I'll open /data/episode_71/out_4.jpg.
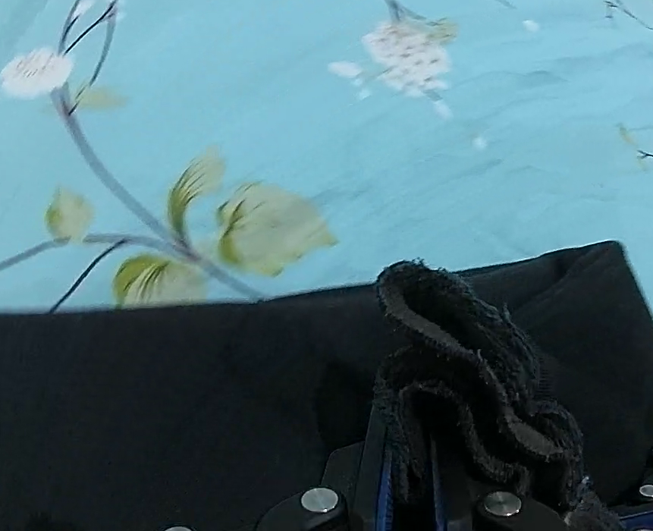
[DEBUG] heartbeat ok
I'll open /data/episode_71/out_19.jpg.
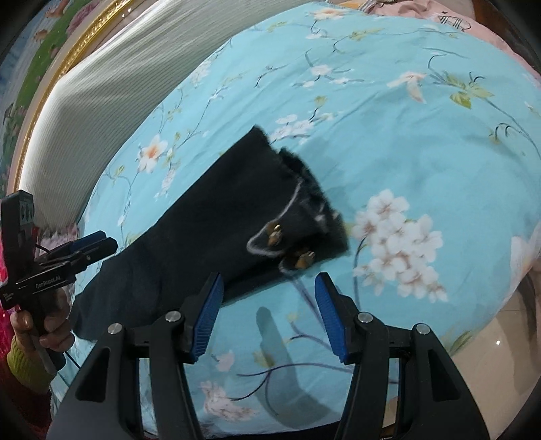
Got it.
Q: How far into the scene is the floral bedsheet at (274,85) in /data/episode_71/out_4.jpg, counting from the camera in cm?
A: 20.7 cm
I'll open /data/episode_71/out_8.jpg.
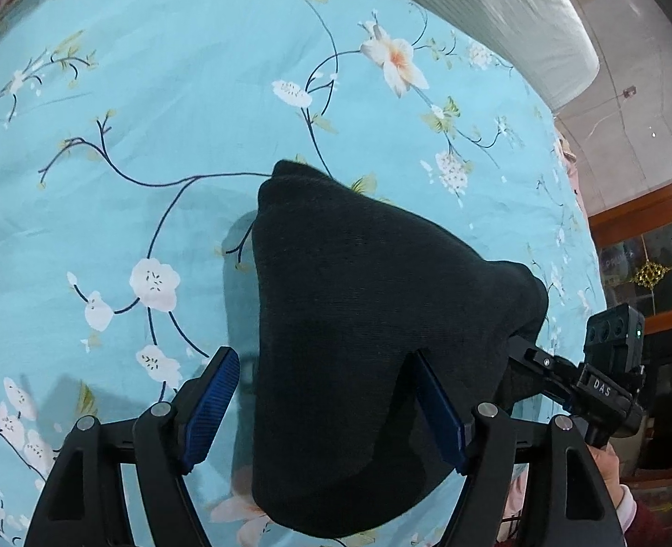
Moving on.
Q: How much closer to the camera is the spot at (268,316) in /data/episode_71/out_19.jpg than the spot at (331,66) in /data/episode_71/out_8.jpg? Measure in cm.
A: 9.6 cm
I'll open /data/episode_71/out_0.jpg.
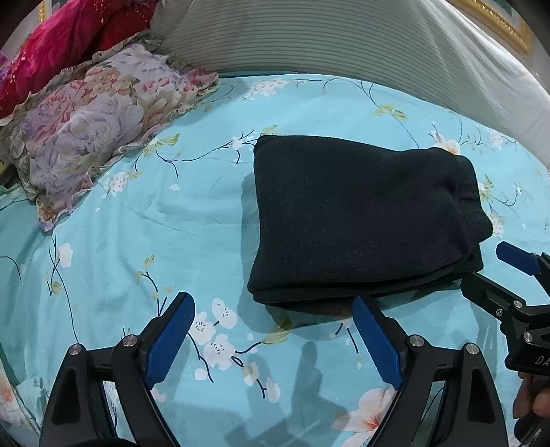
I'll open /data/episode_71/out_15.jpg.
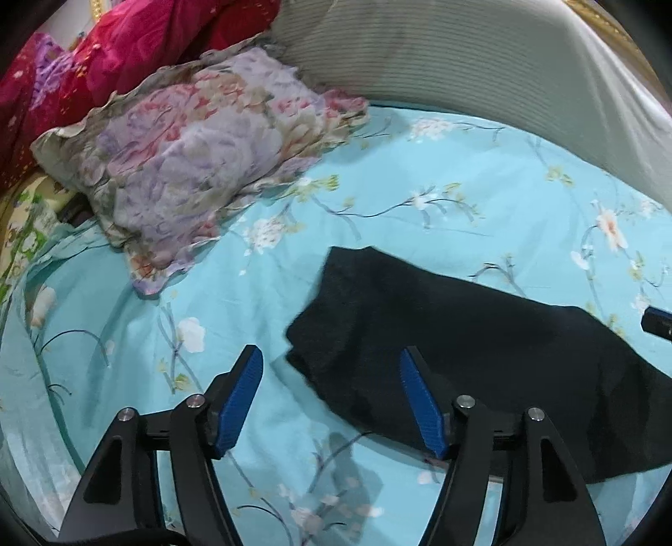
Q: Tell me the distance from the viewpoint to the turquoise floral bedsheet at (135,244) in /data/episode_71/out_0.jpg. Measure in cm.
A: 21.0 cm
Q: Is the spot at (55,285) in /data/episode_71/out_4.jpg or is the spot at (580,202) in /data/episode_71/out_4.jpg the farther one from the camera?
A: the spot at (580,202) in /data/episode_71/out_4.jpg
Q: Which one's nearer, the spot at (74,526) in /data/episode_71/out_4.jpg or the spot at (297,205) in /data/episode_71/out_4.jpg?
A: the spot at (74,526) in /data/episode_71/out_4.jpg
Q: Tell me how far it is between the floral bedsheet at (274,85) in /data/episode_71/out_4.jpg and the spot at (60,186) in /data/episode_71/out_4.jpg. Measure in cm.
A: 10.7 cm
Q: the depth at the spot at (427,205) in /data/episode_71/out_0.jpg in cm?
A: 16.0 cm
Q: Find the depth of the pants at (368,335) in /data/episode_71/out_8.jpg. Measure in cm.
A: 11.8 cm
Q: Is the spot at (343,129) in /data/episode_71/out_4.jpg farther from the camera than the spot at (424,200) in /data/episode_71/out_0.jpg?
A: yes
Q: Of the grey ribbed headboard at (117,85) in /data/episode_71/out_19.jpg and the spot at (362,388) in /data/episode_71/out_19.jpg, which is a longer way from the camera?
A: the grey ribbed headboard at (117,85) in /data/episode_71/out_19.jpg
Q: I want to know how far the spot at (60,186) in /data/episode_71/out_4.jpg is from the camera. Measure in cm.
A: 17.3 cm
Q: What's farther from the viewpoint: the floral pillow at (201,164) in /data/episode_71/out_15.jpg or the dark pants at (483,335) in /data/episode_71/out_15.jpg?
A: the floral pillow
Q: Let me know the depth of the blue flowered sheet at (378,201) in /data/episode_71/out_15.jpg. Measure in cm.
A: 30.0 cm
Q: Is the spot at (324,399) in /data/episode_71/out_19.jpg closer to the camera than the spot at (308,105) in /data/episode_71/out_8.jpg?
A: yes
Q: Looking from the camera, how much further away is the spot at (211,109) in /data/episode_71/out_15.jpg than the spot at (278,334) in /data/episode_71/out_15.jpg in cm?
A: 3.6 cm
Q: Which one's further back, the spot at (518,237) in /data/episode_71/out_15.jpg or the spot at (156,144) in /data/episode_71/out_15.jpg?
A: the spot at (518,237) in /data/episode_71/out_15.jpg
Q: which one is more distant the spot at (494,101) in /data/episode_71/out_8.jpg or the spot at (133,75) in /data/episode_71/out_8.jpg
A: the spot at (494,101) in /data/episode_71/out_8.jpg
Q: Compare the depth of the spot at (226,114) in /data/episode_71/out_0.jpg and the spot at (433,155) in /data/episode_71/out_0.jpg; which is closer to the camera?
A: the spot at (433,155) in /data/episode_71/out_0.jpg
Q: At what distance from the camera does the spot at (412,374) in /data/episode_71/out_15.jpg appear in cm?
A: 9.6 cm
